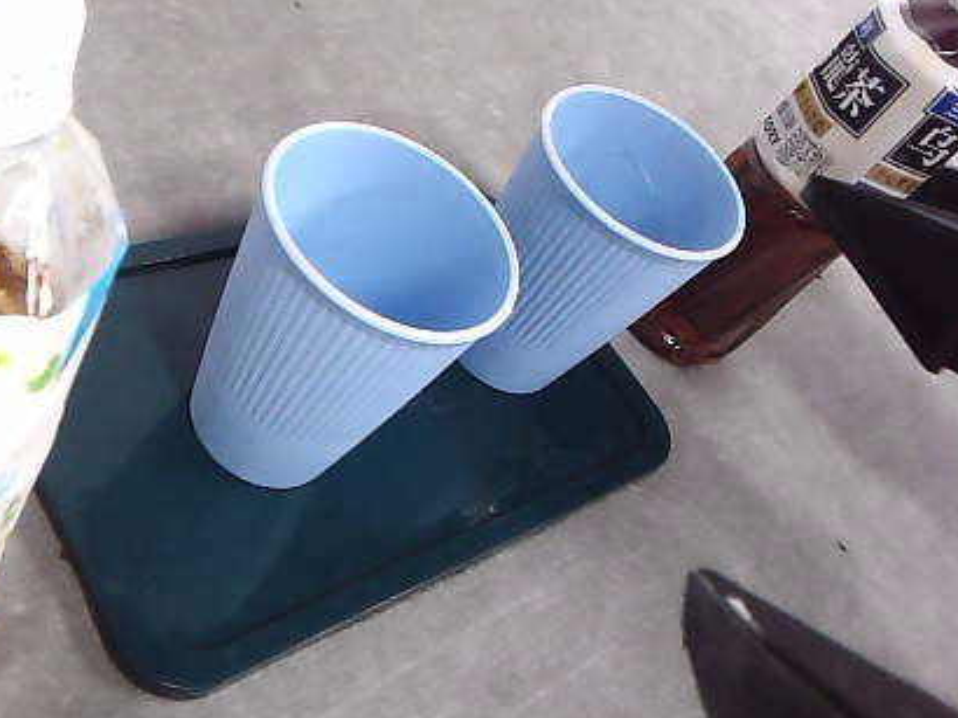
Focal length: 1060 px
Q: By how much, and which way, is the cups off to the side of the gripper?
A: right by 4 mm
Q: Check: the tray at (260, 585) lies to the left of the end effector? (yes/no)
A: yes
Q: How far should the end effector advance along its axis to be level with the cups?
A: approx. 165 mm
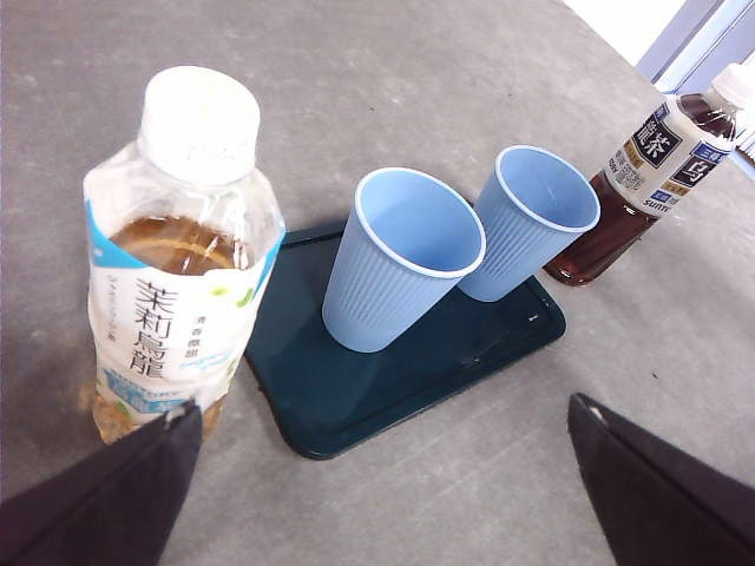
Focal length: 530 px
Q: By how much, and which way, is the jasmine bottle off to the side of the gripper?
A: left by 64 mm
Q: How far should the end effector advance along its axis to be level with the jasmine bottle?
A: approx. 49 mm
